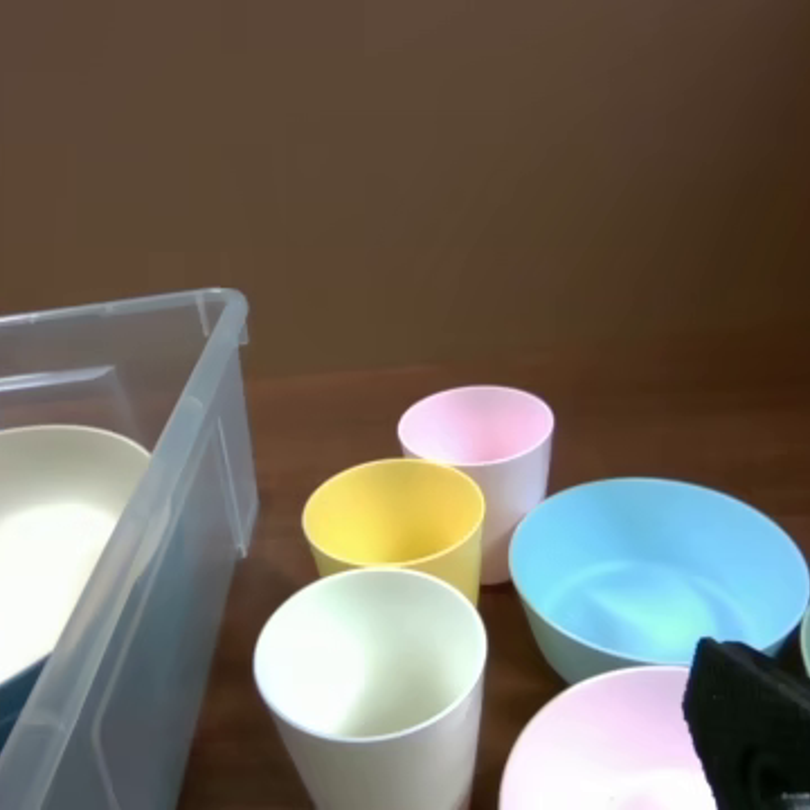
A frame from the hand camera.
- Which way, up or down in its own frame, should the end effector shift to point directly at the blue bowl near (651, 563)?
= down
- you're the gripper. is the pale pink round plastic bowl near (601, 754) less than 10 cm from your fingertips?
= no
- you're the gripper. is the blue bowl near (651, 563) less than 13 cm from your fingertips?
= no
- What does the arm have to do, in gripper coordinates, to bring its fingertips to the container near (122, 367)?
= left 15.1 cm, down 10.1 cm and forward 35.6 cm
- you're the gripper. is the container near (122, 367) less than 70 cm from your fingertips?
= yes
